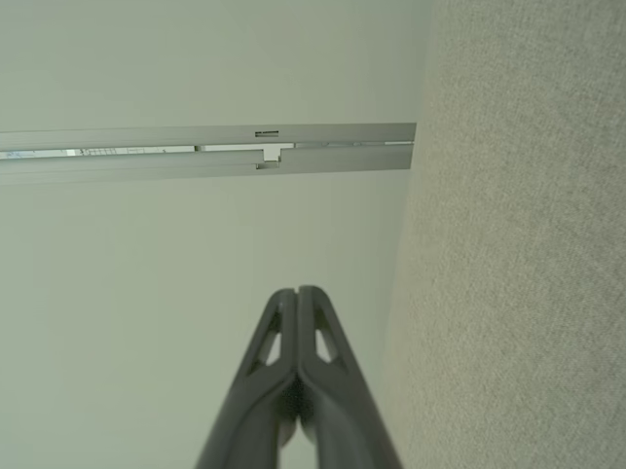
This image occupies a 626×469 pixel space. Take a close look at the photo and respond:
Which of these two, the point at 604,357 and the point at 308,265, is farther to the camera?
the point at 308,265

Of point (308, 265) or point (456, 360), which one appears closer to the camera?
point (456, 360)

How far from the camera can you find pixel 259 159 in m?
0.722

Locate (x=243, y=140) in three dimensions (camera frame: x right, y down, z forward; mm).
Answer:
(-102, -138, 711)

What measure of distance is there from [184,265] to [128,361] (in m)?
0.243

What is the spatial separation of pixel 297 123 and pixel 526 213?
512mm

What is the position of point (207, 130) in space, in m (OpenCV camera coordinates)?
(-0.152, -0.149, 0.694)

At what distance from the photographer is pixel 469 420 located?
30.0 centimetres

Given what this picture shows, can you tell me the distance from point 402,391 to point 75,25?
0.586m

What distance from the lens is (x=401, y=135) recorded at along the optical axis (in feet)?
2.448

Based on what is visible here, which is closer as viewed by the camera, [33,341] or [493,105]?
[493,105]

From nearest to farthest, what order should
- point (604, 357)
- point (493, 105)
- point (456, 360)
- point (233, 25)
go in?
point (604, 357) < point (493, 105) < point (456, 360) < point (233, 25)

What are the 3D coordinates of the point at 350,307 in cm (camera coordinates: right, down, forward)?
(7.0, 13.7, 89.2)

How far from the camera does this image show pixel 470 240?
300 mm

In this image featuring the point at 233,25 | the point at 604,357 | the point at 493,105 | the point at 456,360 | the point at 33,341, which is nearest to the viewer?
the point at 604,357

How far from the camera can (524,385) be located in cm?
24.0

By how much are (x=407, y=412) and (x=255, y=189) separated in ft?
1.423

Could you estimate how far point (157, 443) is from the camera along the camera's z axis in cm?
99.8

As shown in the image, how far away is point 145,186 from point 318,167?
26.5 centimetres

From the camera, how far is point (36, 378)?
86.0 centimetres

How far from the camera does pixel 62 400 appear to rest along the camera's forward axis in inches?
35.23

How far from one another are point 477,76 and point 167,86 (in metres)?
0.481

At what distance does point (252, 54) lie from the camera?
0.657 m
